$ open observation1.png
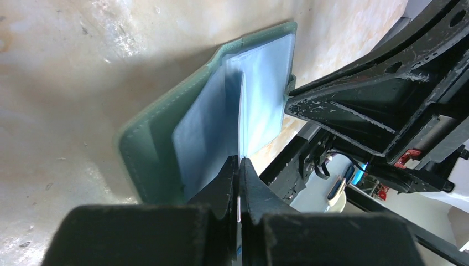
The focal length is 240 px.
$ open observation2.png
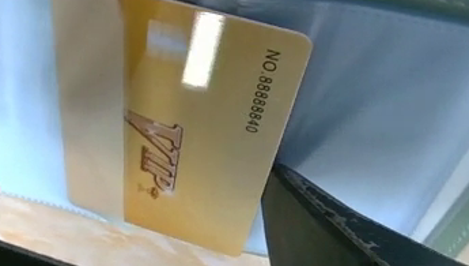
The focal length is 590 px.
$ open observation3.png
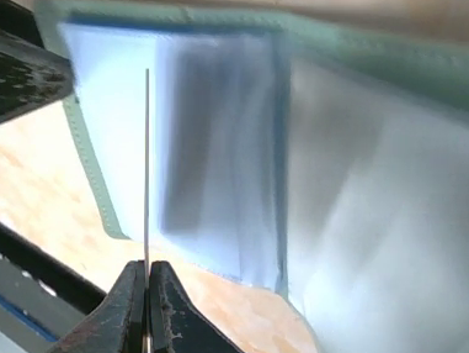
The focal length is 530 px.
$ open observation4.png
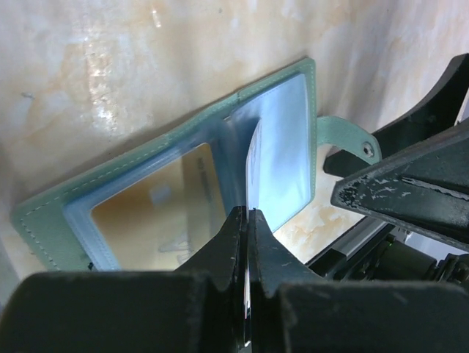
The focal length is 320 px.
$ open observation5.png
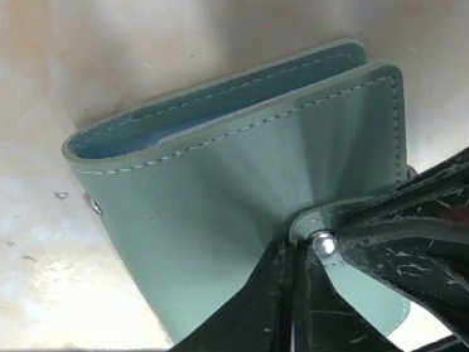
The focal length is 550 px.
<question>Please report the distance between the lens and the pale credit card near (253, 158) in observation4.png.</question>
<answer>approx. 166 millimeters</answer>
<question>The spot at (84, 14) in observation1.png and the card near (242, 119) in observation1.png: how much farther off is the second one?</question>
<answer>approx. 72 millimeters</answer>
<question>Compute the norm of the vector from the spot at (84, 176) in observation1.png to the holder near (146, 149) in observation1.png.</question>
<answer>approx. 29 millimeters</answer>
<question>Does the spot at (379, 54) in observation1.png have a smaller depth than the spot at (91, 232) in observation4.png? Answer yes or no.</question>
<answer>no</answer>
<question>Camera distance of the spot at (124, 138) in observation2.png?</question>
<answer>approx. 146 millimeters</answer>
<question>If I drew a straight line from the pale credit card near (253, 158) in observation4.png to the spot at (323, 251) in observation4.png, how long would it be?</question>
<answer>approx. 181 millimeters</answer>
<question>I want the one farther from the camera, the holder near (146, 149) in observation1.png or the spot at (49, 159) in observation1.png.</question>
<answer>the holder near (146, 149) in observation1.png</answer>
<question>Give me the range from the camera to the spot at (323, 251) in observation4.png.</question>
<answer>approx. 307 millimeters</answer>
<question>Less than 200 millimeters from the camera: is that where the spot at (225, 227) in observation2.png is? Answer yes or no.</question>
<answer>yes</answer>
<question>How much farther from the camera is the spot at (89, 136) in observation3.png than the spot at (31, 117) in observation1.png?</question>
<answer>107 millimeters</answer>
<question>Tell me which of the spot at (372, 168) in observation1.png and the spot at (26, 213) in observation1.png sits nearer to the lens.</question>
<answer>the spot at (26, 213) in observation1.png</answer>
